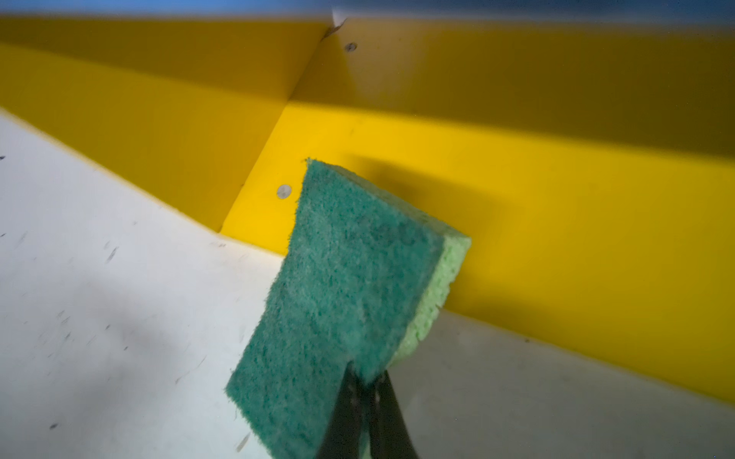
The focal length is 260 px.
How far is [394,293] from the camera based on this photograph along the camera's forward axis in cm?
7.9

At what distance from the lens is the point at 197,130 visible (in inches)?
5.40

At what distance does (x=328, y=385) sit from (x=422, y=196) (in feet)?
0.322

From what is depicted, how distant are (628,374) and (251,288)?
0.618ft

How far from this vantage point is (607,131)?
140 millimetres

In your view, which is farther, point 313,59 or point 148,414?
point 313,59

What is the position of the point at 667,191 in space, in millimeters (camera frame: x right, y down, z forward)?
(144, -15, 123)

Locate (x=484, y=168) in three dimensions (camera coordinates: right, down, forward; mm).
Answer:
(67, -31, 145)

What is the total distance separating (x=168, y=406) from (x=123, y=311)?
6.9 centimetres

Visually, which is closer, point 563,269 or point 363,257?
point 363,257

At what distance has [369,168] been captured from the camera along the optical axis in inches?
6.25

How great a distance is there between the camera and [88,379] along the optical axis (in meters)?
0.153

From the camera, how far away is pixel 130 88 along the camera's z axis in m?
0.107

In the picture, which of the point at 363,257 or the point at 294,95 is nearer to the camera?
the point at 363,257

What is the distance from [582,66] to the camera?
15.9 cm

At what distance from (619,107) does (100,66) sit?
246 millimetres

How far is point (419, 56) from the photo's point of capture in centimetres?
18.8

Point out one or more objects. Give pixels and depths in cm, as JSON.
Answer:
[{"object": "dark green sponge", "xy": [349, 302], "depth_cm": 9.0}]
